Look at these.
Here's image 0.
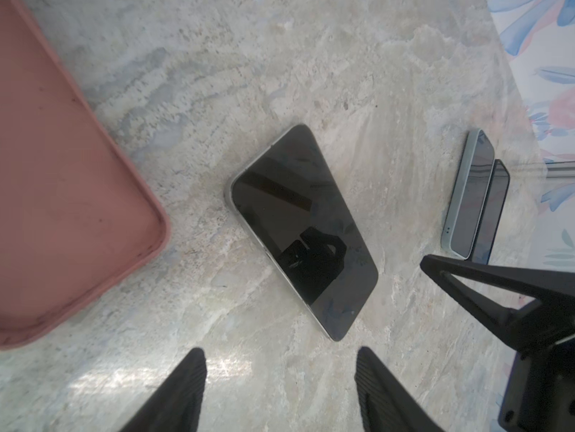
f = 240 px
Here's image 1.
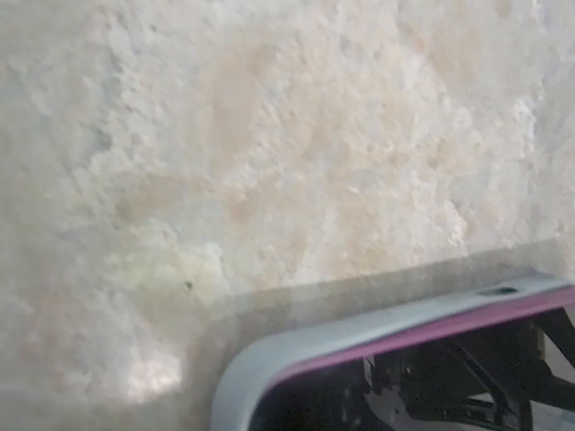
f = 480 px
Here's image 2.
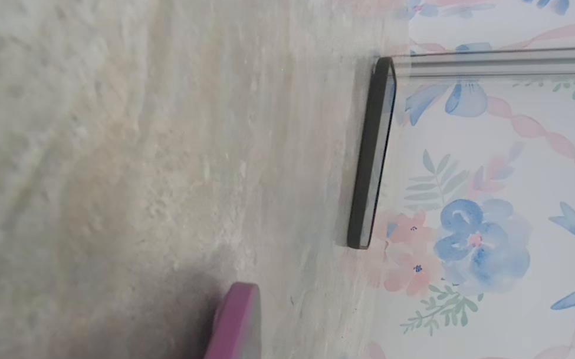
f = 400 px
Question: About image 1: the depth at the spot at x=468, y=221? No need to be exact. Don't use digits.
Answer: fifteen centimetres

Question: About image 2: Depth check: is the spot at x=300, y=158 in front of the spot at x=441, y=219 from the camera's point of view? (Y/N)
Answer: Y

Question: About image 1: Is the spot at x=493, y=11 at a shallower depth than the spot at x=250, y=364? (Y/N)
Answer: N

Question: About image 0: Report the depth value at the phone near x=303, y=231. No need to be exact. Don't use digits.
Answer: sixteen centimetres

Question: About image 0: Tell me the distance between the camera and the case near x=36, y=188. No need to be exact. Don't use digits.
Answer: nine centimetres

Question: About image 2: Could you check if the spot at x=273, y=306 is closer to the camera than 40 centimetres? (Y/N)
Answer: Y

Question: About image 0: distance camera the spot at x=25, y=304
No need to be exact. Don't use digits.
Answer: nine centimetres

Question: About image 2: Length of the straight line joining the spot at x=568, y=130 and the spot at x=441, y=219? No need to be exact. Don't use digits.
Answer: twenty-two centimetres

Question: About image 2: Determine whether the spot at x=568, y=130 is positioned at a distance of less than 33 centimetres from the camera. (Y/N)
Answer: N

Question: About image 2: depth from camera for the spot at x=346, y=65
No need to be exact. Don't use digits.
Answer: twenty-five centimetres

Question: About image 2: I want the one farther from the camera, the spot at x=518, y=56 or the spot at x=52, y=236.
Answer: the spot at x=518, y=56

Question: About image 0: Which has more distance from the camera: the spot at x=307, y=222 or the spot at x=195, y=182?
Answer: the spot at x=307, y=222

